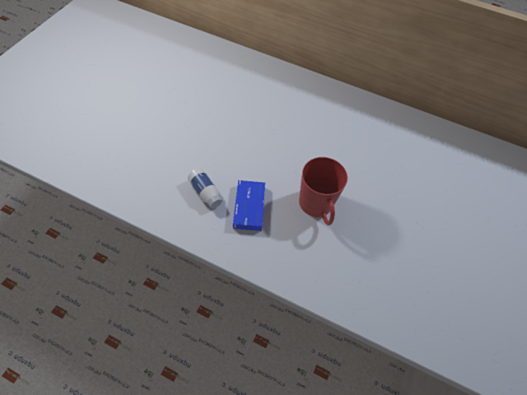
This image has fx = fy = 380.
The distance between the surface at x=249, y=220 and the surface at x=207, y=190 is 0.115 metres.
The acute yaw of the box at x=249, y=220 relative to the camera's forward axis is 1 deg.
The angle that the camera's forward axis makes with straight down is 31 deg.
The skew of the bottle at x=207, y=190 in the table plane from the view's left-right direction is 56 deg.
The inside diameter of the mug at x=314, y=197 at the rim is 0.093 metres.
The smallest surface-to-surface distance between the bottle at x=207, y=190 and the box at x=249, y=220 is 0.030 metres.
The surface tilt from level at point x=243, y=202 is 0 deg.
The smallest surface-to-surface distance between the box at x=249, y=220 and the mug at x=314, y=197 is 0.080 metres.
